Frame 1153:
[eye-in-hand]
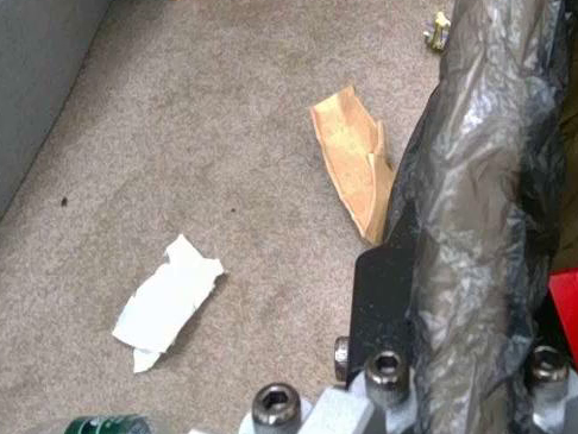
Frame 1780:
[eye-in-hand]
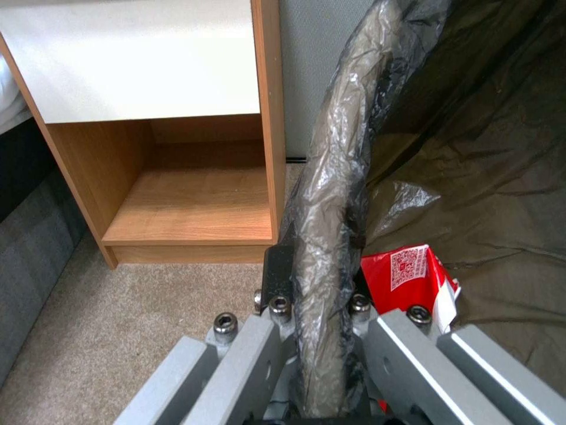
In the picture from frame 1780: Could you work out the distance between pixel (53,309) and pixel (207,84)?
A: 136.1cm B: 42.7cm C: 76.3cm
B

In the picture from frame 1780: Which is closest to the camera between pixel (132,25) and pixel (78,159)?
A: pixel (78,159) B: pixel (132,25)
B

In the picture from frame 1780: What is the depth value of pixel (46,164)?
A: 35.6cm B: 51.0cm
B

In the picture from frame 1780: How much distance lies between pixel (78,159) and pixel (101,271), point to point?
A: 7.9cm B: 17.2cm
B

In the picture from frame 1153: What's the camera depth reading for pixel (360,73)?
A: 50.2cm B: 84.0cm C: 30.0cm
B

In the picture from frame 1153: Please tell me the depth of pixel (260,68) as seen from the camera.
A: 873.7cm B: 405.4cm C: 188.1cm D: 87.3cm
D

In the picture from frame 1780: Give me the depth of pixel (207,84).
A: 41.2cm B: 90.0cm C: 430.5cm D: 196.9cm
A

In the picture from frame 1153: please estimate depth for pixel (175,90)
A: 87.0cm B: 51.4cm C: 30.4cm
A

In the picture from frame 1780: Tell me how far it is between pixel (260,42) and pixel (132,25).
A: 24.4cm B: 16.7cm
B

